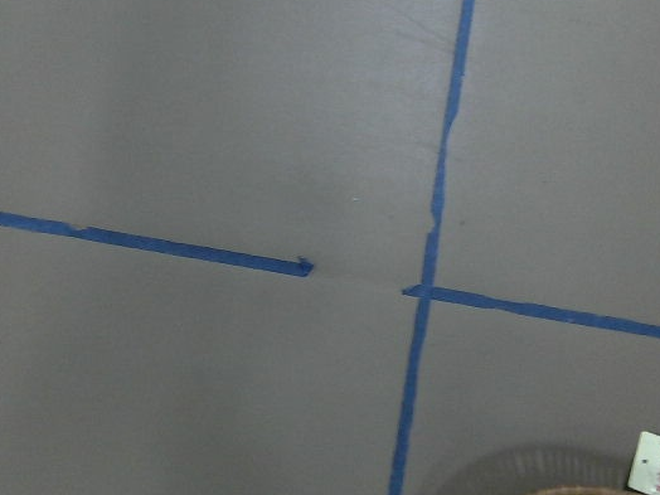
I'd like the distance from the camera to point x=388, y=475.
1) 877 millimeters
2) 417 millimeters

2

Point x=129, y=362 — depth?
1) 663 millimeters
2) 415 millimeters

2

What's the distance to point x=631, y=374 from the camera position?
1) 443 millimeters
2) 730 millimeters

1

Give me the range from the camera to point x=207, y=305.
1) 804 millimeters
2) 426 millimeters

2

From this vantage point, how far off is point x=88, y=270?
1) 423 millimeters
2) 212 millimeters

1

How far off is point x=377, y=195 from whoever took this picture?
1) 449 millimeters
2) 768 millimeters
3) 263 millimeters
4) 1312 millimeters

1

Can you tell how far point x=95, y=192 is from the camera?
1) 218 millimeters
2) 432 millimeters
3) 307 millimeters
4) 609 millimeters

2

